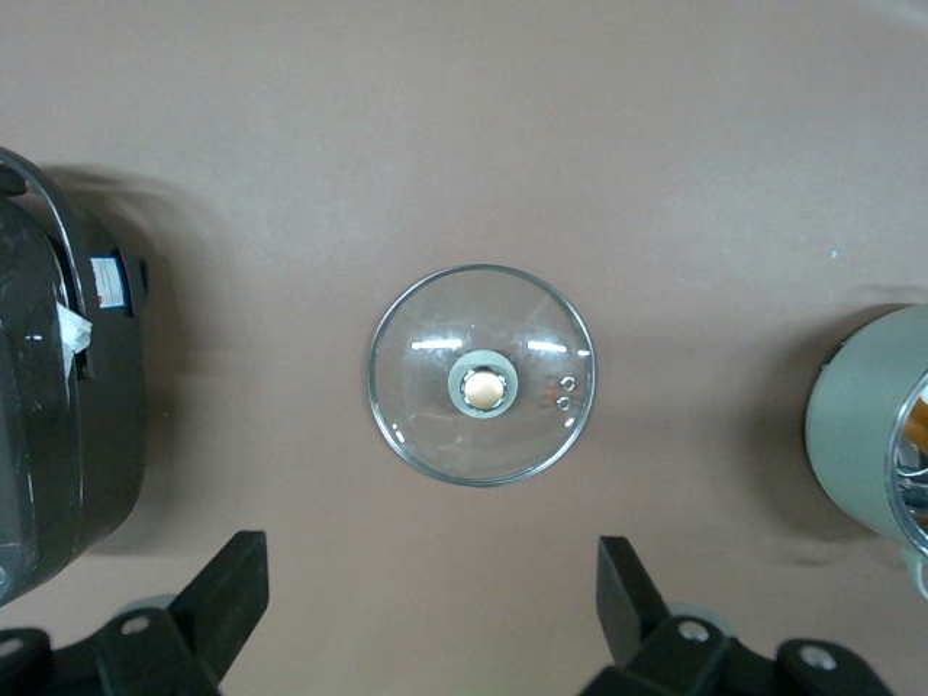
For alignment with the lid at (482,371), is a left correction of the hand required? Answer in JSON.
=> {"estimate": false}
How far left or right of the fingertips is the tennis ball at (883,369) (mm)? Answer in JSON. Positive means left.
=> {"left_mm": null}
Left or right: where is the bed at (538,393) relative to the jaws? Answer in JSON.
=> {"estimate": null}
